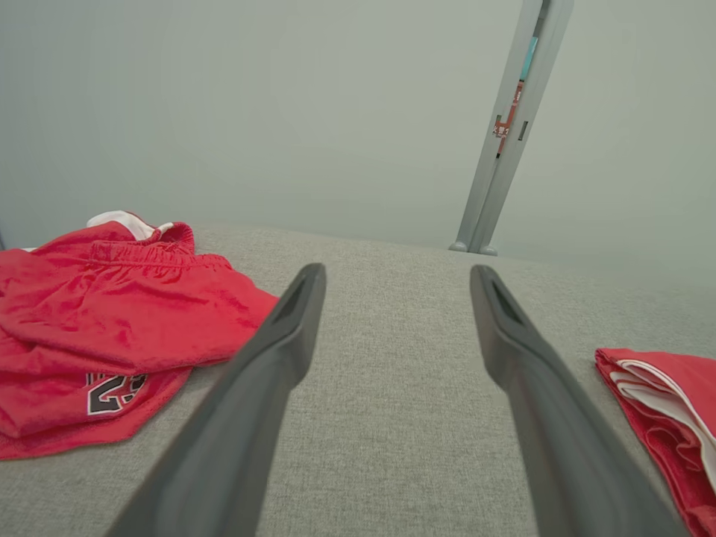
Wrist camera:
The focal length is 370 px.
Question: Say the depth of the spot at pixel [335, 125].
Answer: about 64.8 cm

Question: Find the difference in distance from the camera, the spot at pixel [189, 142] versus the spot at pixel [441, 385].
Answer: about 42.0 cm

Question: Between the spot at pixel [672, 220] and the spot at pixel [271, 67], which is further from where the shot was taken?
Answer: the spot at pixel [672, 220]

